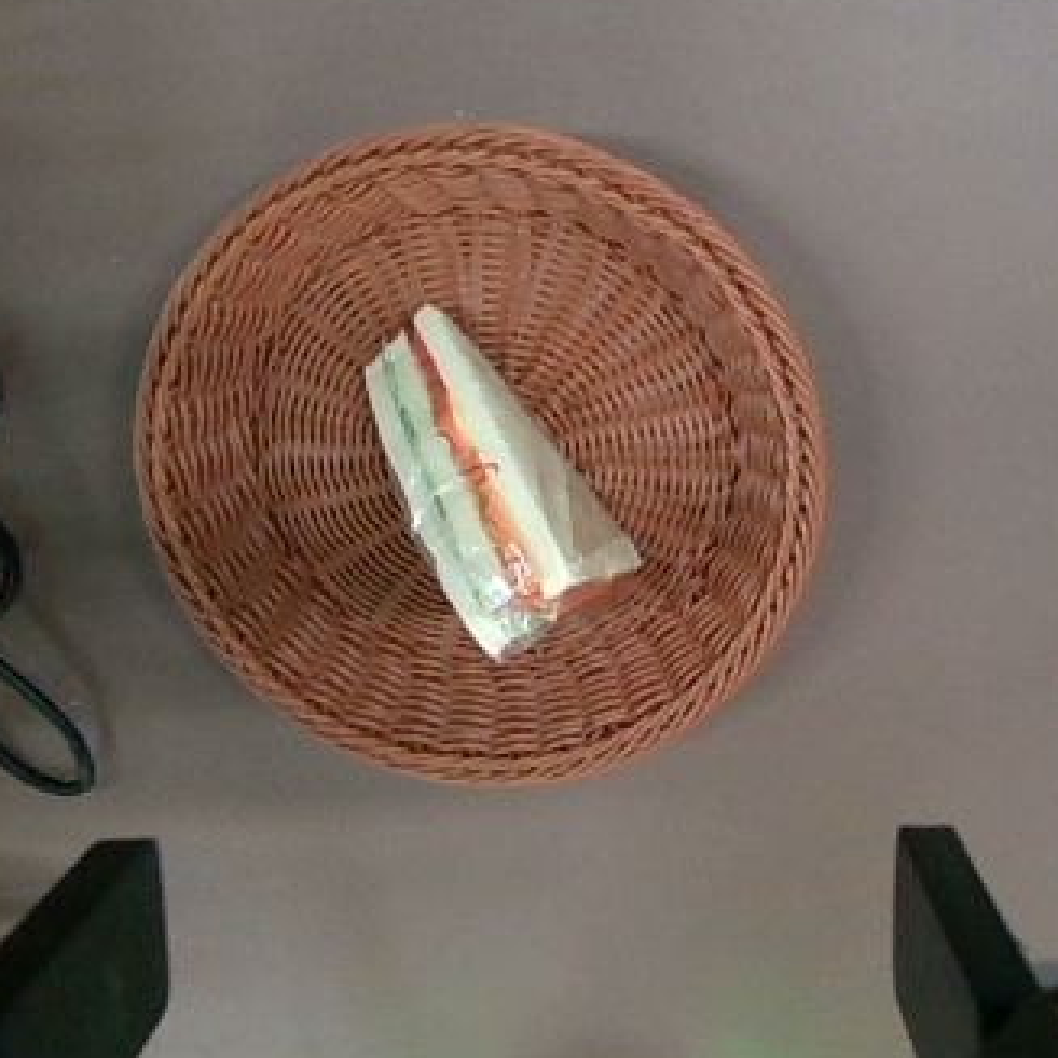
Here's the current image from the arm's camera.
**Question:** Which of the sandwich or the basket @ (639, 334) would be the wrong answer to 'which is smaller in real life?'
**Answer:** the basket

**Question:** If the arm's fingers were set just wide enough for the basket @ (639, 334), would they be too narrow for the sandwich?
**Answer:** no

